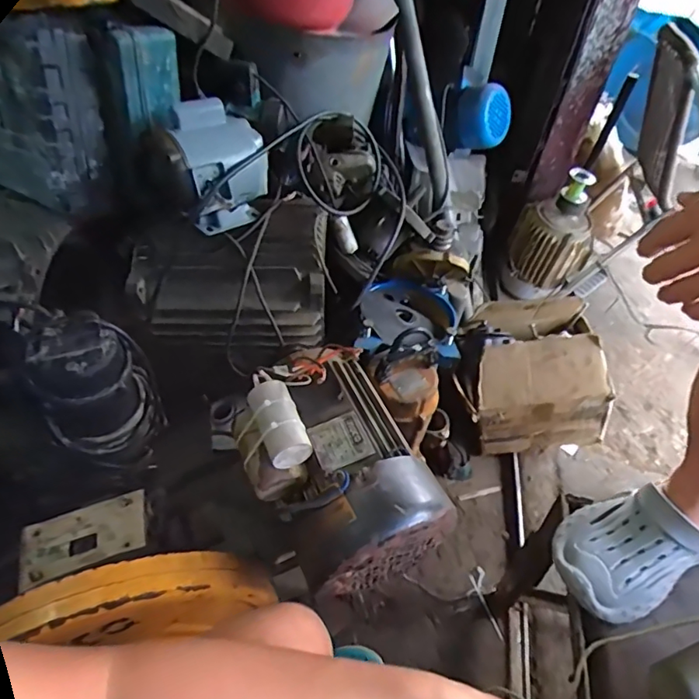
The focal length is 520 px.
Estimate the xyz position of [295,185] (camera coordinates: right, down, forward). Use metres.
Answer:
(-0.111, -0.339, 1.074)

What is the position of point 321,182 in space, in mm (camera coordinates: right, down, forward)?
(-59, -357, 1115)

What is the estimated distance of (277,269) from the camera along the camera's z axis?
976 millimetres

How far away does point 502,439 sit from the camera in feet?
3.782

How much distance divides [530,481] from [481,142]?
870 millimetres

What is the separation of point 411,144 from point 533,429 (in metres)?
0.816

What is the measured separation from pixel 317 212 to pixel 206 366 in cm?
37.5

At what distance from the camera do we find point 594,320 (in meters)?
1.568

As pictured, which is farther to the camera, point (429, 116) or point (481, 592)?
point (429, 116)

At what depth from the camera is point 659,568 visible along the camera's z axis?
1.969 feet

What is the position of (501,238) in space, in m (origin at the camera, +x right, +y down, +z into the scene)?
(0.503, -0.369, 1.725)

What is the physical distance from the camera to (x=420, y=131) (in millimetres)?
1421

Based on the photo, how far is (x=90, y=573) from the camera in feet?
1.853

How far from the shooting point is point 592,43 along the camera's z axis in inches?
51.53

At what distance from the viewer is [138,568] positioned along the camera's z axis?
58.1cm

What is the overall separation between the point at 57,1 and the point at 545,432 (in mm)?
1153

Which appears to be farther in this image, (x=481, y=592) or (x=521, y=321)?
(x=521, y=321)

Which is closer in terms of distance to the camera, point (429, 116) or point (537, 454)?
point (537, 454)

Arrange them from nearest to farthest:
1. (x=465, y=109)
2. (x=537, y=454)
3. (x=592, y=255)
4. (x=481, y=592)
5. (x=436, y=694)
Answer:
(x=436, y=694) < (x=481, y=592) < (x=537, y=454) < (x=465, y=109) < (x=592, y=255)

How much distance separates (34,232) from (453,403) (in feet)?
2.896

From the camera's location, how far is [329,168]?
3.661ft

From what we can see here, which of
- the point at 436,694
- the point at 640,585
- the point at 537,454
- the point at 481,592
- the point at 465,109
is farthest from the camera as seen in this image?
the point at 465,109

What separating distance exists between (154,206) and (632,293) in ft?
4.756
